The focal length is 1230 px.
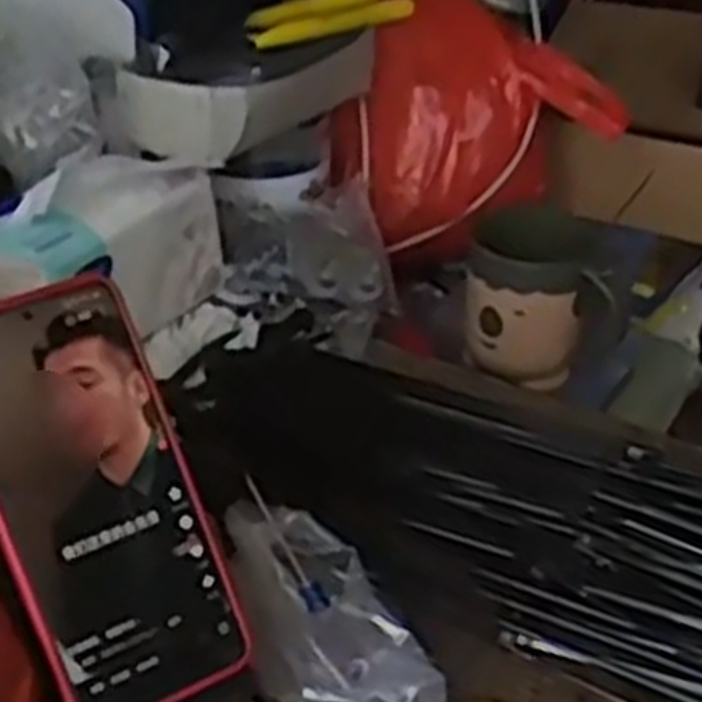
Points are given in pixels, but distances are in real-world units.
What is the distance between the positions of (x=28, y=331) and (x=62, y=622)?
0.109 metres

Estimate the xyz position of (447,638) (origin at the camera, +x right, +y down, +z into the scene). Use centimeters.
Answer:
(4.6, 13.5, 57.7)

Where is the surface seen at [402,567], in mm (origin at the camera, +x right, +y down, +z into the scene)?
(25, 105, 598)

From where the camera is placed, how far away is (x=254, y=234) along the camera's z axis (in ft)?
2.671

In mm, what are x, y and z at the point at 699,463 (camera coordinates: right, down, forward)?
(192, 63, 694)

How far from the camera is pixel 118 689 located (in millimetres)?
448

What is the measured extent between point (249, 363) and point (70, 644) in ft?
0.936

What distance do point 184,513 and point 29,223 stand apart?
271 millimetres

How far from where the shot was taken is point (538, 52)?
0.938 metres

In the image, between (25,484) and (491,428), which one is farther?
(491,428)

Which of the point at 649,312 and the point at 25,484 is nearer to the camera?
the point at 25,484

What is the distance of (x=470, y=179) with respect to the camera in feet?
3.122

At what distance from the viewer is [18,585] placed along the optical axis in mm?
445

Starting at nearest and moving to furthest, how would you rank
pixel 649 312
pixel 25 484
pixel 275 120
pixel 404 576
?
1. pixel 25 484
2. pixel 404 576
3. pixel 275 120
4. pixel 649 312

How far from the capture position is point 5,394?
0.447 metres

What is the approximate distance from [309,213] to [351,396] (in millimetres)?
194

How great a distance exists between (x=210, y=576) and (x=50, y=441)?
0.270ft

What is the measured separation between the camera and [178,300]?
0.762 meters

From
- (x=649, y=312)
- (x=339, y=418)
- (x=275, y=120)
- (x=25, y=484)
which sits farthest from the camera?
(x=649, y=312)

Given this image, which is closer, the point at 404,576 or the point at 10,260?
the point at 404,576

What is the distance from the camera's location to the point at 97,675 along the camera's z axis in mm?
443

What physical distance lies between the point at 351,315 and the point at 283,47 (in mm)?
185

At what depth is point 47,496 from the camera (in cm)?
44.7
